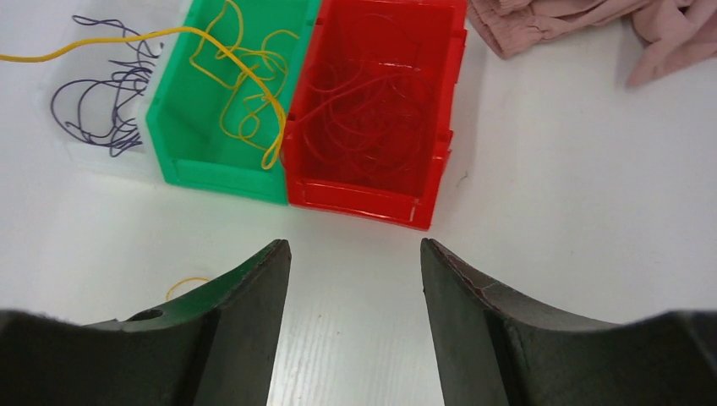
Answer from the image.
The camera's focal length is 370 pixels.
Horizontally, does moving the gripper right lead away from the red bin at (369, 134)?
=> No.
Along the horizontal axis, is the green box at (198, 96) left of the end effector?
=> Yes.
